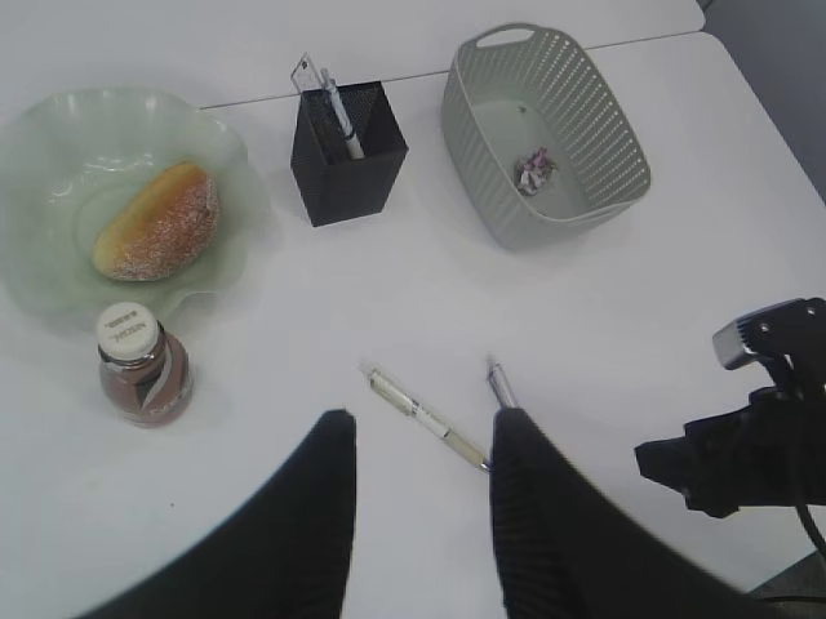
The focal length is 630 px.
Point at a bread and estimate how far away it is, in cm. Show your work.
Pixel: (168, 225)
Edges: (113, 278), (212, 179)
Apparent span = √((212 − 113)² + (278 − 179)²) = 140 px
Real span ≈ 11.2 cm
Depth = focal length × real span / apparent span = 630 × 11.2 / 140 = 50.4 cm
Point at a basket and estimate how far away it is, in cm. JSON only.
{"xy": [532, 93], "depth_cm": 70.6}
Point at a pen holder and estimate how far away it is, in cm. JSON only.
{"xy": [342, 187], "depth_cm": 54.3}
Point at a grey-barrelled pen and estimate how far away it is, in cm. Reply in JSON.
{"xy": [497, 379], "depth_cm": 57.7}
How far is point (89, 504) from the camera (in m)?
0.466
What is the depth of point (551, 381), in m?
0.598
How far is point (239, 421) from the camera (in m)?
0.514
